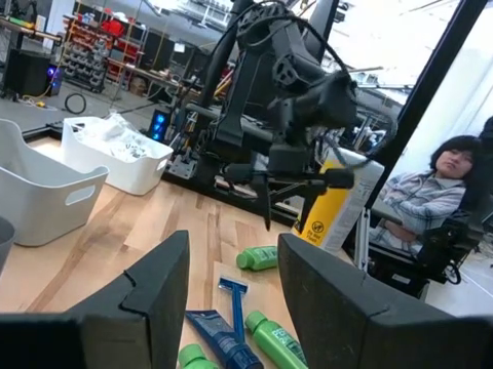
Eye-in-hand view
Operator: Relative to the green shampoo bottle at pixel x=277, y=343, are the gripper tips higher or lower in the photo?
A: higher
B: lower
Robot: A
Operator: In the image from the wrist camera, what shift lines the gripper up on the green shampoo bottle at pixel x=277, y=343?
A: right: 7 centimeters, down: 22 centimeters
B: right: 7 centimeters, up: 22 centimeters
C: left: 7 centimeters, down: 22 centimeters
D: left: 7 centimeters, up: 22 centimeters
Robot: A
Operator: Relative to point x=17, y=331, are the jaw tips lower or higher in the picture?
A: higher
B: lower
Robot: A
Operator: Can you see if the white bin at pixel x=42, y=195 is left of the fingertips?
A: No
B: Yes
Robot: B
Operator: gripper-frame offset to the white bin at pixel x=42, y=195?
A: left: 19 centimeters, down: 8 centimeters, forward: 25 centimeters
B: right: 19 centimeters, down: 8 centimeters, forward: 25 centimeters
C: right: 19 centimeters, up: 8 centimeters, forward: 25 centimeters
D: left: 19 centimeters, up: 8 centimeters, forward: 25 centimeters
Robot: A
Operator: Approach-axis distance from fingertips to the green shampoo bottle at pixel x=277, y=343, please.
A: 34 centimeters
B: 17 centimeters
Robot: B
